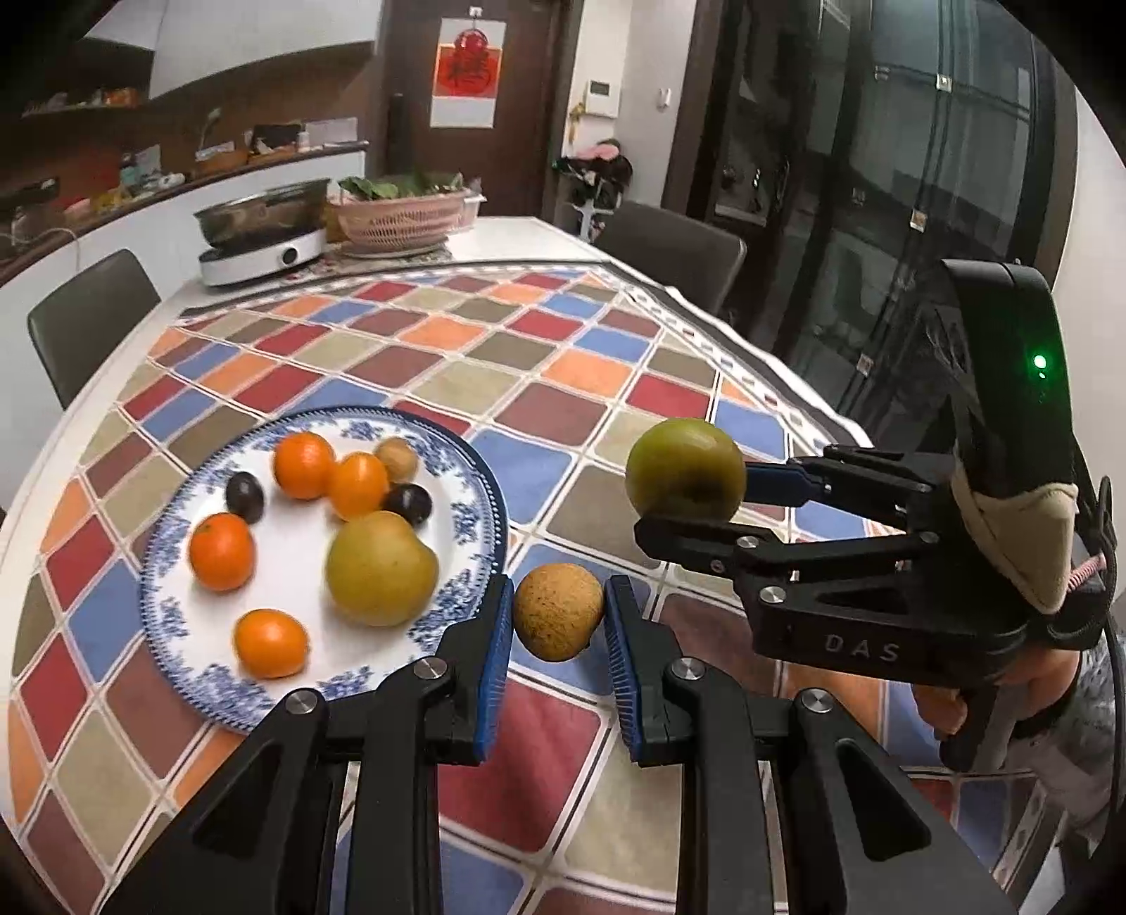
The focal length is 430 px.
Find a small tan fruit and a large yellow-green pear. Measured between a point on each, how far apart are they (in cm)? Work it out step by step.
Small tan fruit: pixel (559, 615), depth ~ 10.3 cm
Large yellow-green pear: pixel (379, 570), depth ~ 15.6 cm
Difference across the image ~ 7.0 cm
Depth difference = 15.6 - 10.3 = 5.3 cm
Total distance = sqrt(difference across the image**2 + depth difference**2) = sqrt(7.0**2 + 5.3**2) = 8.8 cm
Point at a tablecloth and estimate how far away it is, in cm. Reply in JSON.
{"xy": [535, 394], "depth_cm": 33.8}
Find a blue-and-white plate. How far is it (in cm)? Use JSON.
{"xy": [486, 487], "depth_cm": 23.5}
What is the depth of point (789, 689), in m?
0.175
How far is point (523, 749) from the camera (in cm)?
14.9
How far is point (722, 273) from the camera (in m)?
0.602
